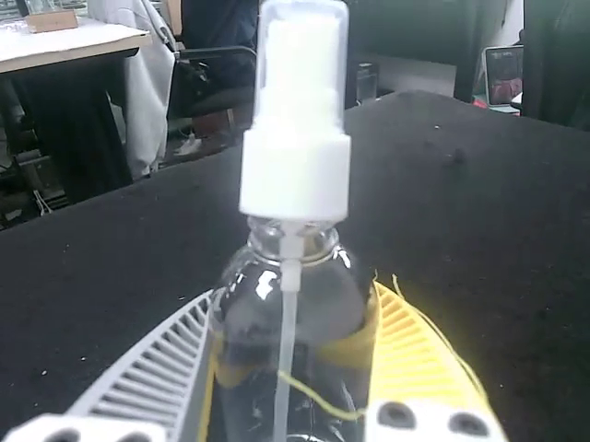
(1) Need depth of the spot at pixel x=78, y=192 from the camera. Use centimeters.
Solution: 138.1
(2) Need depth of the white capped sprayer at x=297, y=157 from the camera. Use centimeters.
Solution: 8.8
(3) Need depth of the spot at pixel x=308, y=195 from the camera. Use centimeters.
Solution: 8.8
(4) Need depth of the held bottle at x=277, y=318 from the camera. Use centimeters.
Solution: 9.7
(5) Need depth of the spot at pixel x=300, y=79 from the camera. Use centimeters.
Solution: 8.8
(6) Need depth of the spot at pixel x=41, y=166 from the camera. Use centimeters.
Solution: 147.5
